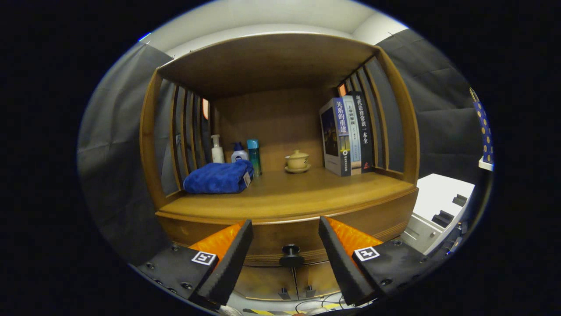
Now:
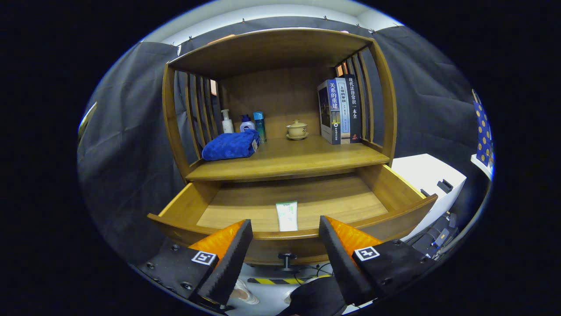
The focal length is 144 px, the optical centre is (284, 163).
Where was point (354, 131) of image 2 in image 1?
[365, 159]
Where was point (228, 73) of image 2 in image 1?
[222, 91]
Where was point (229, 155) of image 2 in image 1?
[214, 189]
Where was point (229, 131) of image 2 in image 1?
[219, 160]
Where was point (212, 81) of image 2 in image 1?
[204, 101]
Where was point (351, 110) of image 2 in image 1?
[361, 133]
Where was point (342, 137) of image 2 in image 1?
[352, 166]
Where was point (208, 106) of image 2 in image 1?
[197, 128]
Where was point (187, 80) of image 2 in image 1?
[175, 92]
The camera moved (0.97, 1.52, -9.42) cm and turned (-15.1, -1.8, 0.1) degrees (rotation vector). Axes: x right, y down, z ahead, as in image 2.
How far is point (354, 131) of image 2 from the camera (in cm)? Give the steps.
Same point in image 1: (365, 159)
Lens distortion: too large to triangulate
Depth ≈ 44.8 cm
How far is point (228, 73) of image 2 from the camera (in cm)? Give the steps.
Same point in image 1: (222, 91)
Lens distortion: too large to triangulate
Depth ≈ 48.4 cm
